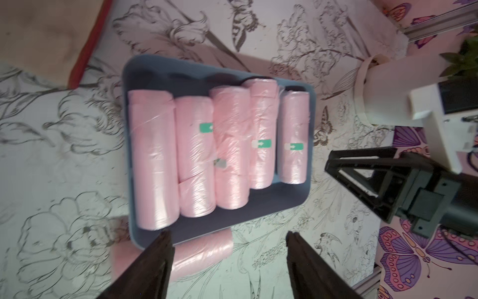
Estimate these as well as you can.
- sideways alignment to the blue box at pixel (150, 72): 8.8 centimeters to the left
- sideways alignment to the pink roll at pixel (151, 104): 7.3 centimeters to the left
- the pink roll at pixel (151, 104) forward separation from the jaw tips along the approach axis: 9.1 centimeters
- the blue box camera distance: 18.0 centimeters
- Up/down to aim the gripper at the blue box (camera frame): Up
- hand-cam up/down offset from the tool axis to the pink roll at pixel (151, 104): 5.1 centimeters up
